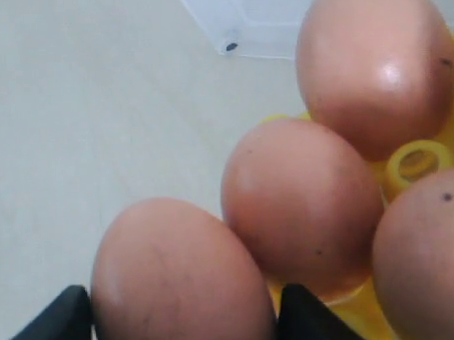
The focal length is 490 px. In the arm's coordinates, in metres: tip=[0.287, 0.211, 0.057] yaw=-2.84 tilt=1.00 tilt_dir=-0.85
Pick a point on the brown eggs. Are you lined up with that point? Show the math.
Brown eggs: pixel (303, 203)
Where the gripper would land if lowered straight down: (187, 319)
Gap right in the picture: about 0.031 m
Gap up in the picture: about 0.025 m
Picture right, in the arm's axes = (cos(yaw), sin(yaw)) = (cos(-2.84), sin(-2.84)) = (-0.955, -0.297)
Picture up, in the arm's axes = (-sin(yaw), cos(yaw)) = (0.297, -0.955)
Move = gap right * picture right + gap up * picture up = 0.031 * (-0.955, -0.297) + 0.025 * (0.297, -0.955) = (-0.022, -0.033) m
New position = tip + move = (0.287, 0.211) + (-0.022, -0.033) = (0.265, 0.178) m
Distance to move = sqrt((-0.022)^2 + (-0.033)^2) = 0.040 m
Lined up (within 0.02 m)? 0.040 >= 0.02, so no
